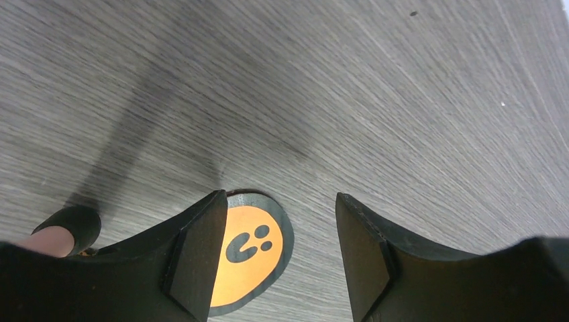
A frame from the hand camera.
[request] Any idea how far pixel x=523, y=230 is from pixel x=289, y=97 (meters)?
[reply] 0.332
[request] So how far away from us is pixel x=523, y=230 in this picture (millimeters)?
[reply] 319
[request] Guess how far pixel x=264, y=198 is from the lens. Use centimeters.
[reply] 16.8
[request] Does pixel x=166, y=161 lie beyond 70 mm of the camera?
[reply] Yes.
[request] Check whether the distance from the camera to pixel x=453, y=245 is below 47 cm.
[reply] Yes.
